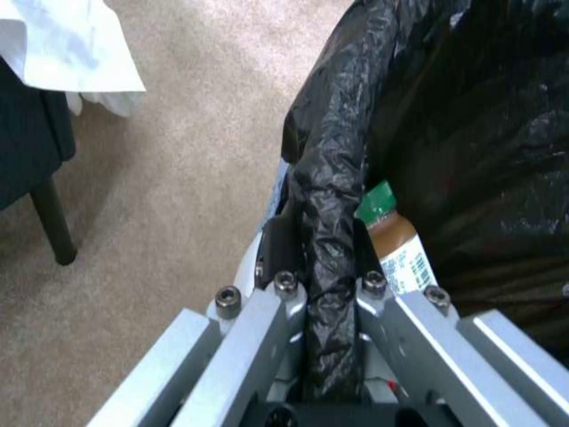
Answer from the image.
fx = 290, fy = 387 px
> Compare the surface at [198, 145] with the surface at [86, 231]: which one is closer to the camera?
the surface at [86, 231]
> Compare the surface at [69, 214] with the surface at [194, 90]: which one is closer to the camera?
the surface at [69, 214]
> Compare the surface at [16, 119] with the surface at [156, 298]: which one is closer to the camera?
the surface at [16, 119]
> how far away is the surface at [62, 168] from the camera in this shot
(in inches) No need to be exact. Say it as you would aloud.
nineteen inches
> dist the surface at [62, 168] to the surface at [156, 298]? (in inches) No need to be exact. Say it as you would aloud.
nine inches
